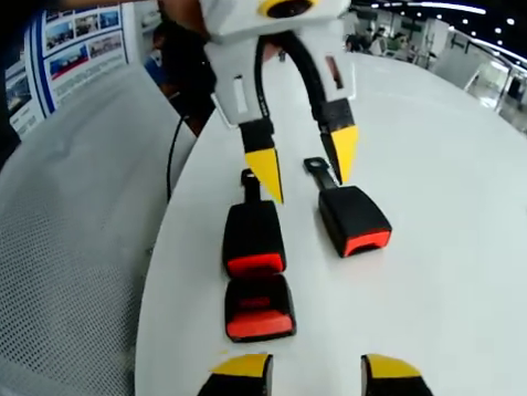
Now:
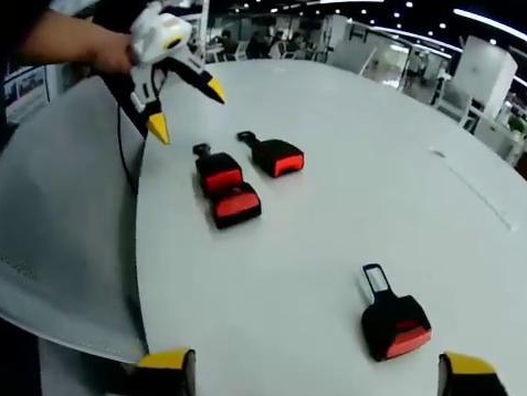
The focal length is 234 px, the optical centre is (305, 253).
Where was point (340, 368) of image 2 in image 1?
out of view
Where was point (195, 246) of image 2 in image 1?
[203, 351]
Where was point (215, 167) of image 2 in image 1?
[248, 239]
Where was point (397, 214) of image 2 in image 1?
[482, 350]
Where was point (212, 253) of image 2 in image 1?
hidden
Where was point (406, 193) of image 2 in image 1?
[504, 308]
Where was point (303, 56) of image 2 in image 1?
[404, 58]
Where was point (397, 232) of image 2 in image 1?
[470, 384]
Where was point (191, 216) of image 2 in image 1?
[209, 299]
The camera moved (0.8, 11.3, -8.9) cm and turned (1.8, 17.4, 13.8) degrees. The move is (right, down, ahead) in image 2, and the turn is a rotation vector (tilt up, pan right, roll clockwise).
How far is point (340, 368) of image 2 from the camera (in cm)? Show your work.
Same point in image 1: out of view, so can't triangulate
Estimated depth ≈ 16.8 cm
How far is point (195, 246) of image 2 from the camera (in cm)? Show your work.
Same point in image 1: (203, 351)
Lens distortion: too large to triangulate
Estimated depth ≈ 22.0 cm
